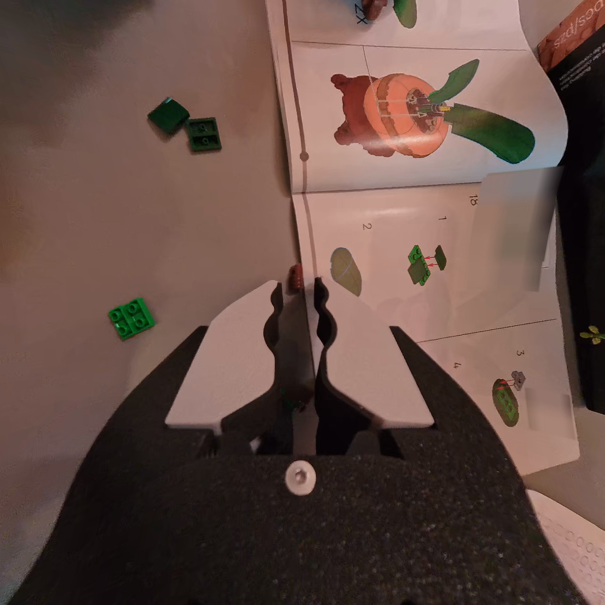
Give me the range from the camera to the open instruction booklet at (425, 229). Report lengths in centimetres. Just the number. 16.0
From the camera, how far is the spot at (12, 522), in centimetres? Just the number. 12.1
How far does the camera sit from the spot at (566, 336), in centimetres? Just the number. 17.7
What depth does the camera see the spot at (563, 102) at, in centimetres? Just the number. 17.1
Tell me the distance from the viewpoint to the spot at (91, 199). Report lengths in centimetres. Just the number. 13.3
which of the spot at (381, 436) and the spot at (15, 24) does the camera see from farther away spot at (15, 24)
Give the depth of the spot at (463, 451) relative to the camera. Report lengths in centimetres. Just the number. 5.7
